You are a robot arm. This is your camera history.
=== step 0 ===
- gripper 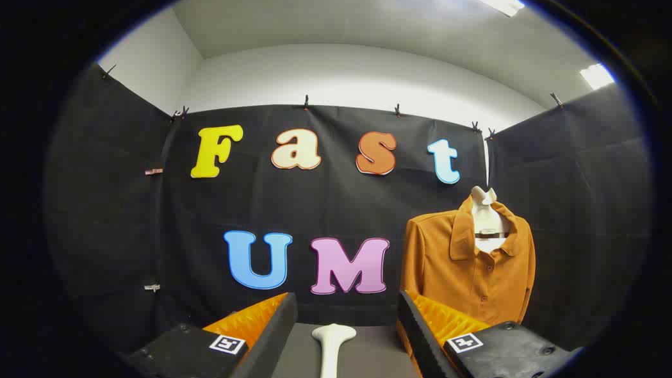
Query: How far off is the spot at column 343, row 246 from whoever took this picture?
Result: 90.6 centimetres
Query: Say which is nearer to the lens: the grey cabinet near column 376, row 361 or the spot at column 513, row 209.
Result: the grey cabinet near column 376, row 361
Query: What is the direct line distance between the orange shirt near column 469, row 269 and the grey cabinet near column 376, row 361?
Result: 33.1 centimetres
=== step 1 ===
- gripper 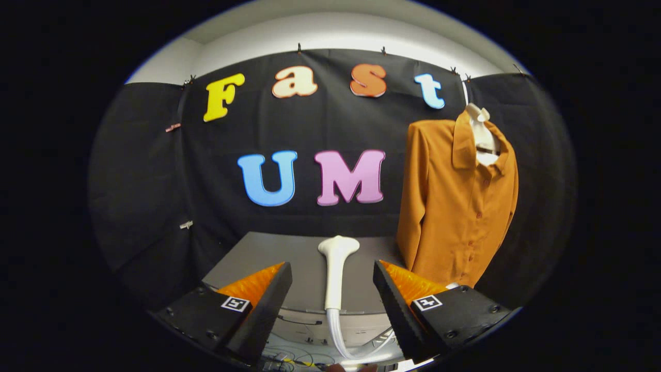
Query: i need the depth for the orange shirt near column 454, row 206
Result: 32.2 centimetres
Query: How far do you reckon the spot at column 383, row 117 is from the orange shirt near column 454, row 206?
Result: 66.8 centimetres
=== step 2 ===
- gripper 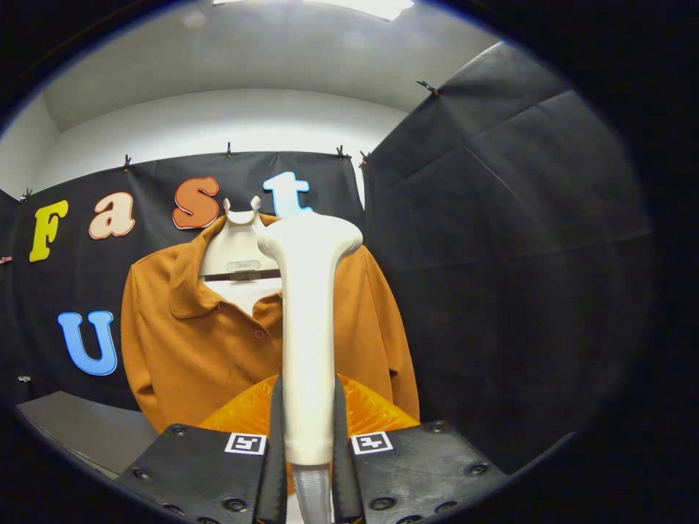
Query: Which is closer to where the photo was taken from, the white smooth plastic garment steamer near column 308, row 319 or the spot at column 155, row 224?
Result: the white smooth plastic garment steamer near column 308, row 319
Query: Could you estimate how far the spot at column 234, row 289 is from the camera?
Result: 29.2 centimetres
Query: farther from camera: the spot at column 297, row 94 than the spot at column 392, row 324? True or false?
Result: true
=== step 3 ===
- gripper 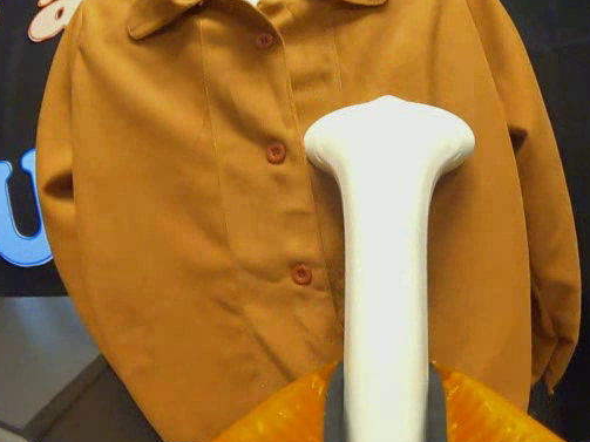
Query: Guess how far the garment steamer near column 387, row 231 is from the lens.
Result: 14.0 centimetres
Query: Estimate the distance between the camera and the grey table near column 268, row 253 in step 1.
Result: 45.7 centimetres
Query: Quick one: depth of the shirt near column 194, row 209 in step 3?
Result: 28.4 centimetres
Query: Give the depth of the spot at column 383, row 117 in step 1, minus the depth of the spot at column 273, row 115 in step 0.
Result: -21.4 centimetres
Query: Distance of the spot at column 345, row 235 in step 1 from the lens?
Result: 97.0 centimetres
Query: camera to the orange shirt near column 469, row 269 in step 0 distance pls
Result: 36.7 centimetres
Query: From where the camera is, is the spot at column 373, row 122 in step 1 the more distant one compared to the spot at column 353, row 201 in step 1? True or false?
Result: false
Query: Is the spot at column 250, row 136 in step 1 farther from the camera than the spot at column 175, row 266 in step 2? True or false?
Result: true
